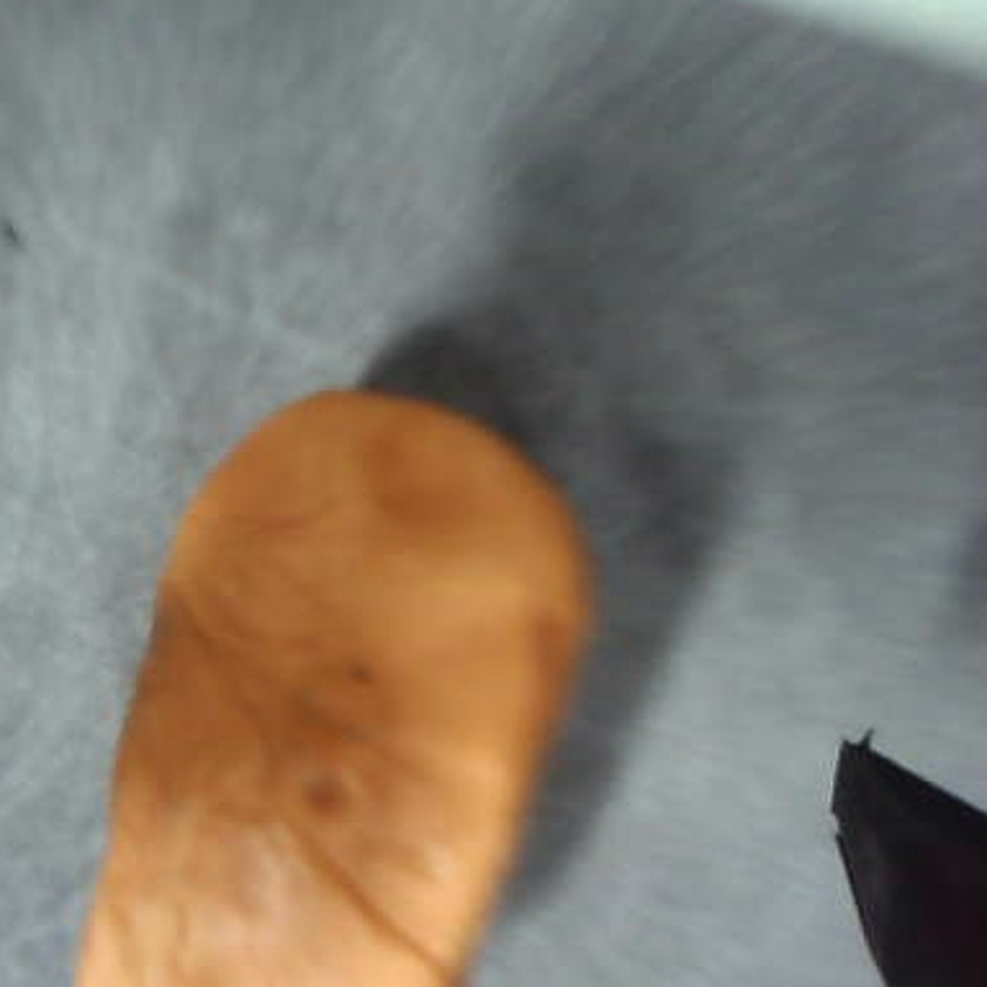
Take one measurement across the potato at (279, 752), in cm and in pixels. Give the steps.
Real size: about 4.9 cm
Edge pixels: (130, 713), (525, 817)
Size in the image = sqrt((525 - 130)^2 + (817 - 713)^2) = 408 px
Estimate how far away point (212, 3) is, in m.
0.163
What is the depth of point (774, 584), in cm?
15.5
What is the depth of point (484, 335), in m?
0.160
